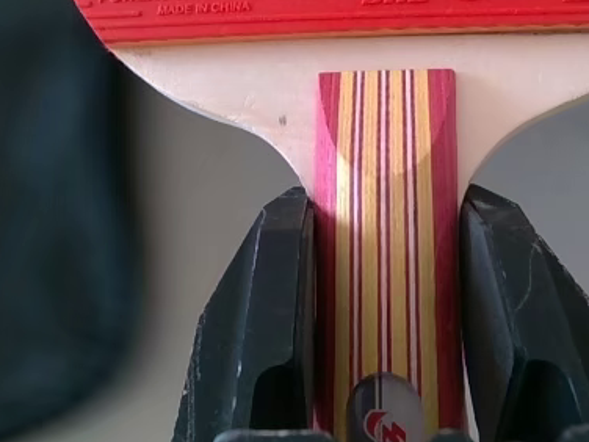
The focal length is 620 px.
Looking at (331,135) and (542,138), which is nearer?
(331,135)

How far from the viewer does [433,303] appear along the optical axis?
101mm

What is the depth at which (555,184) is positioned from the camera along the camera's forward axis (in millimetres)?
151

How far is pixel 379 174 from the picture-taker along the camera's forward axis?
0.103 metres

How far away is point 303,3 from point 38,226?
4.33 inches

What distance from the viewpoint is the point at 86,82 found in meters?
0.180

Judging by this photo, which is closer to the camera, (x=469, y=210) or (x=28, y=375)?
(x=469, y=210)

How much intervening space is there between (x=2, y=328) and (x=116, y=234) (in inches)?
1.68

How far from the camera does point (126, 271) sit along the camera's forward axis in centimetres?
17.4

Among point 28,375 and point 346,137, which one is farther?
point 28,375

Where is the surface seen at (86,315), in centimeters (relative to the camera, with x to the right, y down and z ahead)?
(-5.7, 2.6, 17.5)

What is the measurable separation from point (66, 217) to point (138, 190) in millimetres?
22

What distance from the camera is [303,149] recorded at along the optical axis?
11.0cm

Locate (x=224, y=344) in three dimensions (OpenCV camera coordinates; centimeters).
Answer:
(-0.9, 1.6, 8.2)

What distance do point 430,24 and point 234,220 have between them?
0.084 m

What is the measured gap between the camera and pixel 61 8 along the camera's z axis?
7.25 inches

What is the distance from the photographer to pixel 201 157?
0.572 ft

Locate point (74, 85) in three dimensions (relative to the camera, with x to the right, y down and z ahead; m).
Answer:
(-0.064, -0.040, 0.181)

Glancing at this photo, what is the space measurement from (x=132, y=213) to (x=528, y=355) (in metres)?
0.126

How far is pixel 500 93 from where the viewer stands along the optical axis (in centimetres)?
10.6

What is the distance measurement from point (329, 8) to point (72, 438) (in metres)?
0.139
